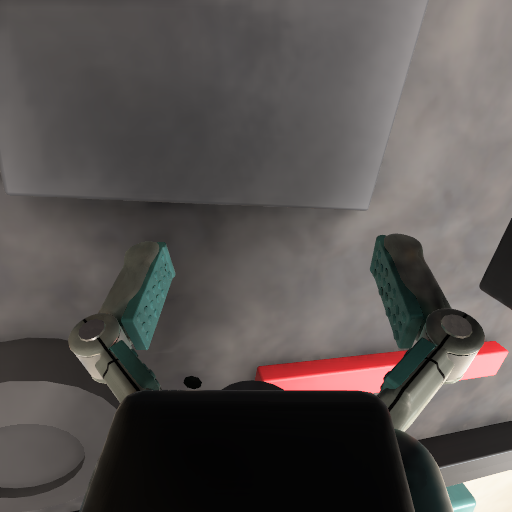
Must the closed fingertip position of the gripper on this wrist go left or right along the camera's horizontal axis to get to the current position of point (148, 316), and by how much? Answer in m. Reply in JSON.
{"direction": "left", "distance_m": 0.037}

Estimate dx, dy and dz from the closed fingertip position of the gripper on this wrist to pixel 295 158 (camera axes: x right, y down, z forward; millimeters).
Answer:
(14, -45, 42)

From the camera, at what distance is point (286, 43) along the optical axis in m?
0.138

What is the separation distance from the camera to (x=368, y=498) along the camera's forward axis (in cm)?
3.1

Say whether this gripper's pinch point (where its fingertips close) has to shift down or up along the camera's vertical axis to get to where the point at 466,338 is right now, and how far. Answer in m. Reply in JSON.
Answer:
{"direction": "down", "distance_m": 0.020}

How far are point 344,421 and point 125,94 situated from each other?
0.451ft

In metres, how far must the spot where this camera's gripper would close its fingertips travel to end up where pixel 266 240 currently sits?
0.072

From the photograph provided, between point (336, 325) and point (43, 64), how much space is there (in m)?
0.210

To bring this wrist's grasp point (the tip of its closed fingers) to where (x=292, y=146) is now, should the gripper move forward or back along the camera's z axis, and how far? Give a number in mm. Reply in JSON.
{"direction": "forward", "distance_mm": 39}

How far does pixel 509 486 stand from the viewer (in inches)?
116.40

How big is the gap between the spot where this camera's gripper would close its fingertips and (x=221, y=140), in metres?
0.060

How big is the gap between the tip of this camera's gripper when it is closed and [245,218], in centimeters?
6.5

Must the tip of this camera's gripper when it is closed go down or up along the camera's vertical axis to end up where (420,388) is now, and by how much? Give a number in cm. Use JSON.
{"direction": "down", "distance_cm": 3.0}

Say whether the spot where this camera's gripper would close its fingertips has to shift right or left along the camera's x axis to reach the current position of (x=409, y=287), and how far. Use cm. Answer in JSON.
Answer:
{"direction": "right", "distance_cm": 3.7}

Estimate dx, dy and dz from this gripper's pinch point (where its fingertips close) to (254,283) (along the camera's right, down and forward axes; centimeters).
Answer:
(-0.6, 1.7, 8.2)

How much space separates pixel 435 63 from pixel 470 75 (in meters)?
0.024

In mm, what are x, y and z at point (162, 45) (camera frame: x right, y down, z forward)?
(-35, -78, 127)

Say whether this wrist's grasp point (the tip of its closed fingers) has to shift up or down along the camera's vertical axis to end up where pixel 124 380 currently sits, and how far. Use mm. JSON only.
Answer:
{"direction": "down", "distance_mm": 30}

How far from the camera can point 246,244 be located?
189 millimetres

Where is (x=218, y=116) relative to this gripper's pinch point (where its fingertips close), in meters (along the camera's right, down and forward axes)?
(-0.021, -0.058, 0.024)
